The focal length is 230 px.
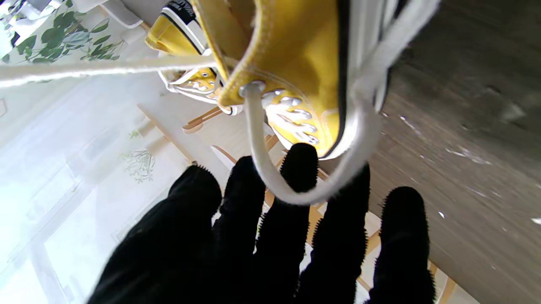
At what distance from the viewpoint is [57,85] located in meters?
0.606

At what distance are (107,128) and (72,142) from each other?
90 millimetres

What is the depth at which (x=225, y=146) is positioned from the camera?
47.3 cm

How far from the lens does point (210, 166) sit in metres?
0.463

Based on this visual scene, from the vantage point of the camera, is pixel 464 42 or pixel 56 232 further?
pixel 56 232

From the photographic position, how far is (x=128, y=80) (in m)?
0.570

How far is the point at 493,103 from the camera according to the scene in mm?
86

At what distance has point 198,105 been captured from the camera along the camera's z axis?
0.517 meters

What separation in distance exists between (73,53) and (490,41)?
2.855 feet

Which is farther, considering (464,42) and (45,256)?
(45,256)

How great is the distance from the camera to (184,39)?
9.79 inches

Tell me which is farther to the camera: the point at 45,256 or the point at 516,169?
the point at 45,256

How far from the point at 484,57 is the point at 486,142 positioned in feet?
0.149

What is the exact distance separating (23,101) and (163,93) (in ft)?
1.340

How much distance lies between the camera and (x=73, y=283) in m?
0.434

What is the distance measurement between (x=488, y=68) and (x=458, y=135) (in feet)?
0.140

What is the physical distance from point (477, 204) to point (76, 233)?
0.612 metres

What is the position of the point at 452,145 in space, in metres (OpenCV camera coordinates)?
(0.101, -0.010, 0.121)

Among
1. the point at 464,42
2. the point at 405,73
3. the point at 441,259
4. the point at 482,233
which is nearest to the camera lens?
the point at 464,42

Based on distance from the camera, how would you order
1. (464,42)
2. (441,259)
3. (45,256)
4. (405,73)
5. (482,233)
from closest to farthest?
(464,42), (405,73), (482,233), (441,259), (45,256)

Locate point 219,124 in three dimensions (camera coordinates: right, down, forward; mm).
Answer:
(-92, -84, 493)

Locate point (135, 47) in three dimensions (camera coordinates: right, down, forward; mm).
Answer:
(-337, -308, 608)

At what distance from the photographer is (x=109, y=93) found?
1.858ft
